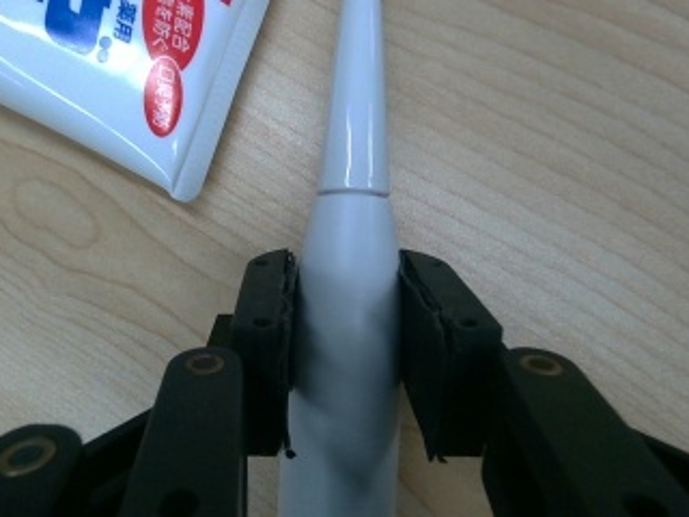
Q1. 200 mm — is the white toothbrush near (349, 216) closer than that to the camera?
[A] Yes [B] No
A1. A

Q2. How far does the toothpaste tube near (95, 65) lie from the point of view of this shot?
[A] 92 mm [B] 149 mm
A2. A

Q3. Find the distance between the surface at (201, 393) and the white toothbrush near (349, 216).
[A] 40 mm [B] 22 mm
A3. A

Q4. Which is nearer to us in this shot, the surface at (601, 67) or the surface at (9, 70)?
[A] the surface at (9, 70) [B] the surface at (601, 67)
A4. A

